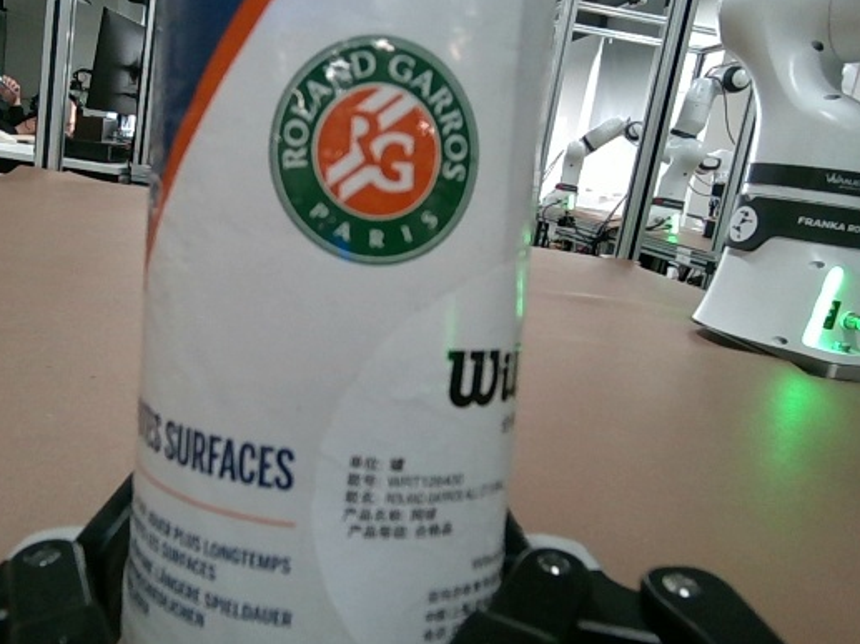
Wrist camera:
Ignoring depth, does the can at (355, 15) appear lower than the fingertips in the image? No.
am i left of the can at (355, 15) Yes.
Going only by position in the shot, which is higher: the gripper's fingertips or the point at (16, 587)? The gripper's fingertips.
